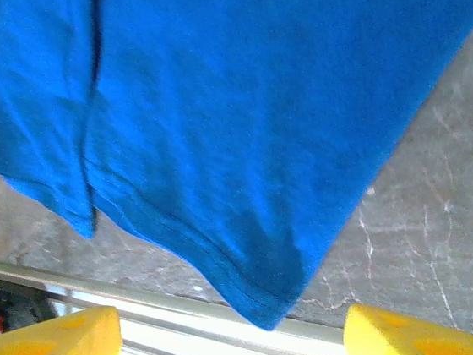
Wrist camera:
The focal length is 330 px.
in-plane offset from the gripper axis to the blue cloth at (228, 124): Left 0.1 centimetres, up 4.0 centimetres.
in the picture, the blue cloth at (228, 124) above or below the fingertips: Above.
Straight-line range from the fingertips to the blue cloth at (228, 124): 7.6 centimetres.
